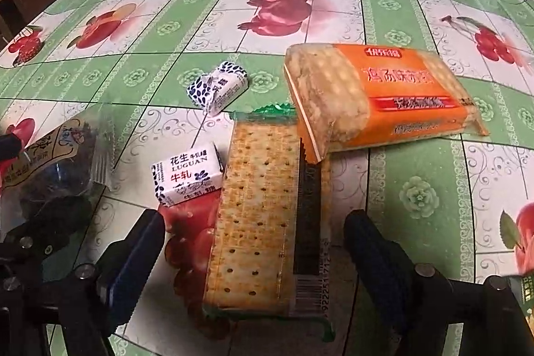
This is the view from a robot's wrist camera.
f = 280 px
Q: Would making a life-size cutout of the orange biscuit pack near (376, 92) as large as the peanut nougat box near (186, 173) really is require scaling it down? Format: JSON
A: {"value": "yes"}
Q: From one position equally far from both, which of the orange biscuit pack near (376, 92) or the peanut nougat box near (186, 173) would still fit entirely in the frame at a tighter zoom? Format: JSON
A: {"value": "the peanut nougat box"}
